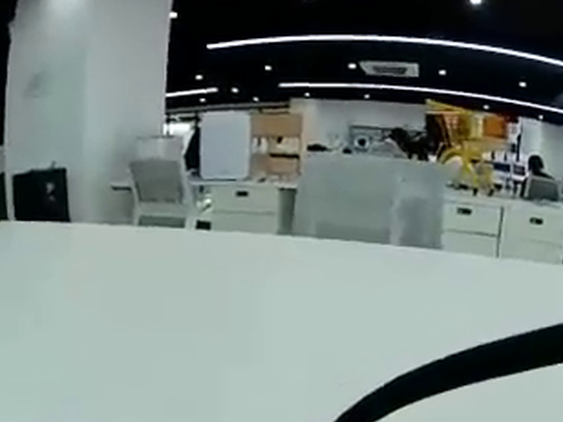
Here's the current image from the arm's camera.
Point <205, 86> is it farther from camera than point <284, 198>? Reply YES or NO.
YES

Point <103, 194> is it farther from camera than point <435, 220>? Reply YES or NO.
YES

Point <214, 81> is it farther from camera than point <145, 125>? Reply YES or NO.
YES

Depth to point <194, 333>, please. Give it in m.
0.31

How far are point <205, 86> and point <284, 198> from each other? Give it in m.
4.06

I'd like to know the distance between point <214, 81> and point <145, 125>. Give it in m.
2.79

